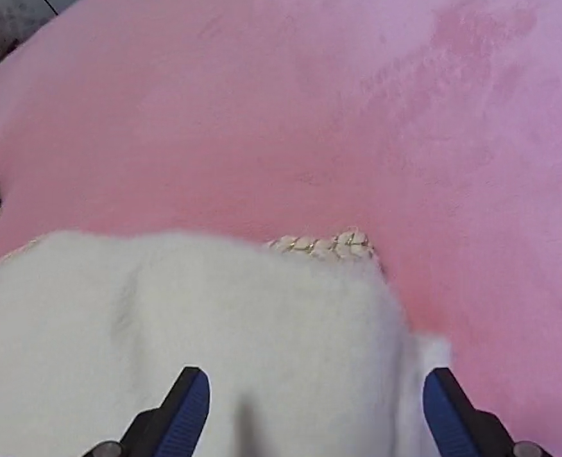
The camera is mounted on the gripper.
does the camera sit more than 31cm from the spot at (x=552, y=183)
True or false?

False.

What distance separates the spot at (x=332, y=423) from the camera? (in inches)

5.4in.

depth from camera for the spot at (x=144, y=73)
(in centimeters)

43.4cm.

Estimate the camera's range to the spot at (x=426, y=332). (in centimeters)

17.3cm.

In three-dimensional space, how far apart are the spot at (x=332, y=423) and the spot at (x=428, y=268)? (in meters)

0.094m.

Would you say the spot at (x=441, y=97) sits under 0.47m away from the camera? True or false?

True.

